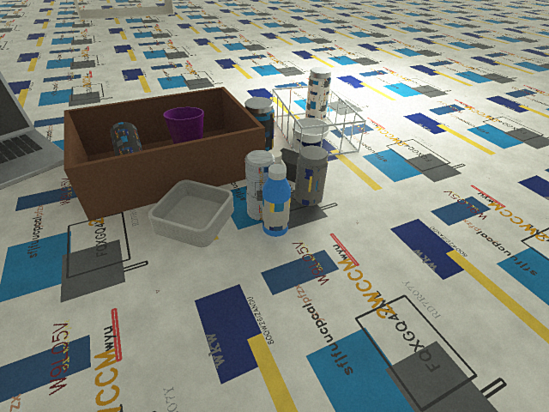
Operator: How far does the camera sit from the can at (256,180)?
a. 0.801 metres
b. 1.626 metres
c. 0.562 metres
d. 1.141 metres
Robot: c. 0.562 metres
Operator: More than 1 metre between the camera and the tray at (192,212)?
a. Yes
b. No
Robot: b. No
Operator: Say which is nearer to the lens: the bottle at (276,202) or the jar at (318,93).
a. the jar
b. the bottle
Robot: b. the bottle
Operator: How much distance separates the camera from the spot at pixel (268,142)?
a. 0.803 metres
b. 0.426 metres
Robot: a. 0.803 metres
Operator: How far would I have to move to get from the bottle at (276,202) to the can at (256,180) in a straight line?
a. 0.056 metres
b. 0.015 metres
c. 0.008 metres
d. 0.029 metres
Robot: a. 0.056 metres
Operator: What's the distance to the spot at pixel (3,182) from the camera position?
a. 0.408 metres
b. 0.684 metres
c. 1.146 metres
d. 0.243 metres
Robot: b. 0.684 metres
